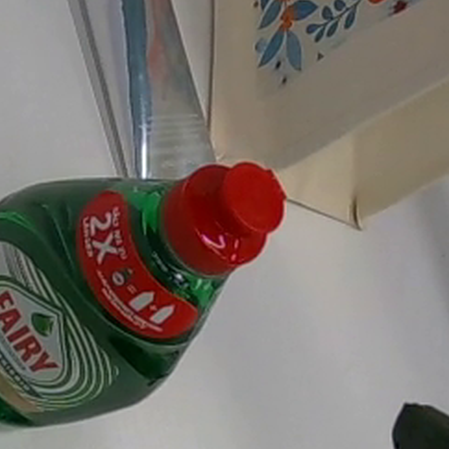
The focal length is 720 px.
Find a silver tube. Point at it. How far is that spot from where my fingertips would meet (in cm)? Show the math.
Where the fingertips would meet: at (191, 416), depth ≈ 14.9 cm
Silver tube: at (157, 121), depth ≈ 42.9 cm
Ahead = object depth - fingertip depth = 42.9 - 14.9 = 28.0 cm
Right of the fingertips ≈ -2.3 cm
Down from the fingertips ≈ -13.9 cm
Straight-line distance = √(ahead² + right² + down²) = √(28.0² + (-2.3)² + (-13.9)²) = 31.3 cm
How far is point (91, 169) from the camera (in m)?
0.412
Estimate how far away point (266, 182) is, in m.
0.199
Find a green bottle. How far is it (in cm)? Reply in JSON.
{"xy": [72, 298], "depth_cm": 23.3}
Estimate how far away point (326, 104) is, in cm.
44.3
